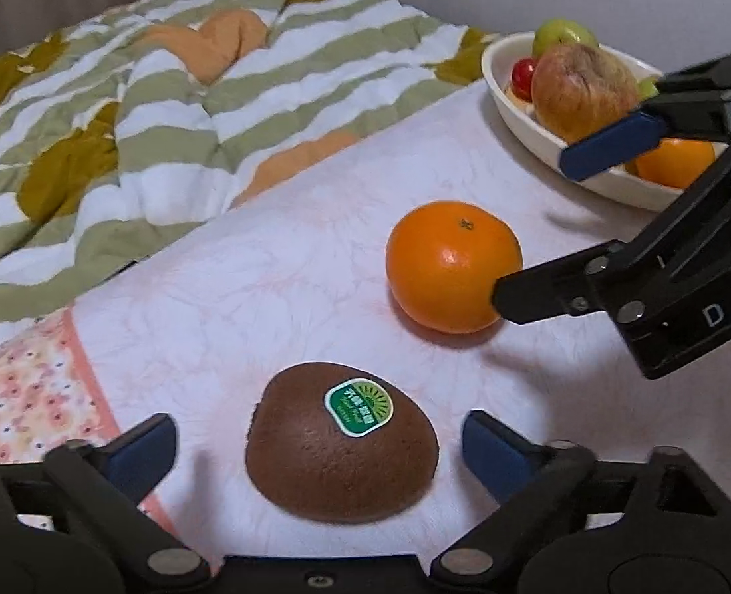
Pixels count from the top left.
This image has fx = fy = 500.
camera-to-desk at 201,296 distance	8.7 inches
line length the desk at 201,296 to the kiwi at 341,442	4.4 inches
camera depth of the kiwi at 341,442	5.7 inches
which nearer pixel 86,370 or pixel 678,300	pixel 678,300
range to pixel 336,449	5.6 inches
